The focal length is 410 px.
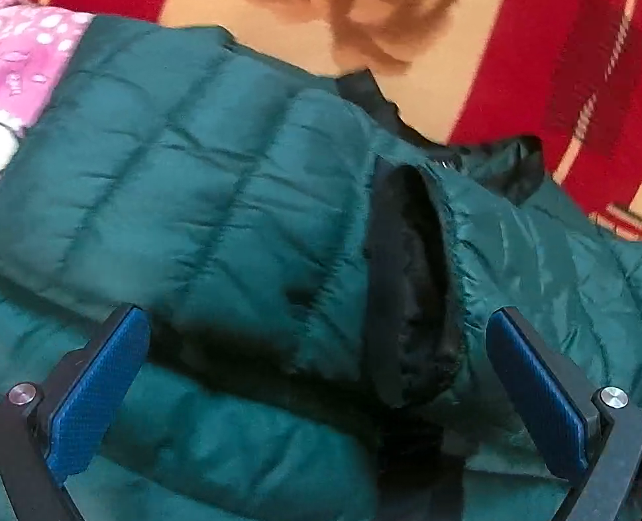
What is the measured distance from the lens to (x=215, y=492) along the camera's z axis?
0.128 metres

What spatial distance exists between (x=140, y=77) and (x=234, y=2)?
0.491 feet

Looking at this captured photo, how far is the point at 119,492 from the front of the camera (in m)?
0.114

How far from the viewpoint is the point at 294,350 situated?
0.154 meters

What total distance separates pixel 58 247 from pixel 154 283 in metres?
0.043

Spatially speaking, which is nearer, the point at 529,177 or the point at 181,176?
the point at 181,176

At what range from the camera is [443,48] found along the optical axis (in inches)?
11.21

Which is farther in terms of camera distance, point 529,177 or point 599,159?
point 599,159

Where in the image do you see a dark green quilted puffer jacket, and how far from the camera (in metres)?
(204, 191), 0.162 metres

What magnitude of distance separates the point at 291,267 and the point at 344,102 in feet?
0.387

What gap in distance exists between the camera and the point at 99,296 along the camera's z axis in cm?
13.7

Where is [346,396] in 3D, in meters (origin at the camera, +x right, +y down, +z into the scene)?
(0.011, 0.057, 0.164)

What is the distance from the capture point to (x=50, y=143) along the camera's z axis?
0.141 m

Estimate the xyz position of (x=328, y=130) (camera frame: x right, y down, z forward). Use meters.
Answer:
(0.004, -0.068, 0.207)

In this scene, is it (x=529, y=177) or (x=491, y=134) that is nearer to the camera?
(x=529, y=177)

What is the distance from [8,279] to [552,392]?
183 mm

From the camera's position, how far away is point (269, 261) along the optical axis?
159 mm

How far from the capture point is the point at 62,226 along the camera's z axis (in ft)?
0.455
